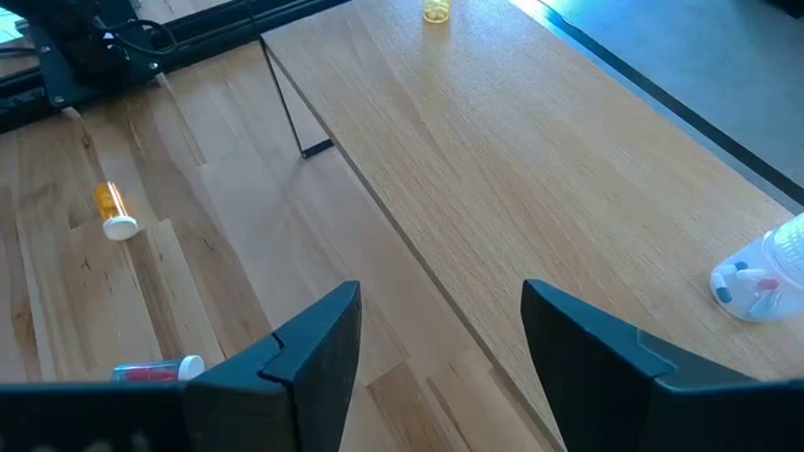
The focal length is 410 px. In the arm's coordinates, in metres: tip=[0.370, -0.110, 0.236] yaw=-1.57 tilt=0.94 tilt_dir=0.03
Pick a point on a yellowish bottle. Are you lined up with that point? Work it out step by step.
Yellowish bottle: at (121, 226)
Spot straight below the gripper: (433, 421)
Error right in the picture ≈ -0.293 m
Error up in the picture ≈ 0.162 m
Picture right, in the arm's axes = (cos(yaw), sin(yaw)) = (cos(-1.57), sin(-1.57)) = (0.001, -1.000)
Picture up, in the arm's axes = (-sin(yaw), cos(yaw)) = (1.000, 0.001)
Move = error right × picture right + error up × picture up = -0.293 × (0.001, -1.000) + 0.162 × (1.000, 0.001) = (0.162, 0.293) m
Goal = tip + move = (0.370, -0.110) + (0.162, 0.293) = (0.532, 0.183) m
Length of the move = √(0.162² + 0.293²) = 0.335 m
Lined up (within 0.02 m)? 0.335 ≥ 0.02, so no
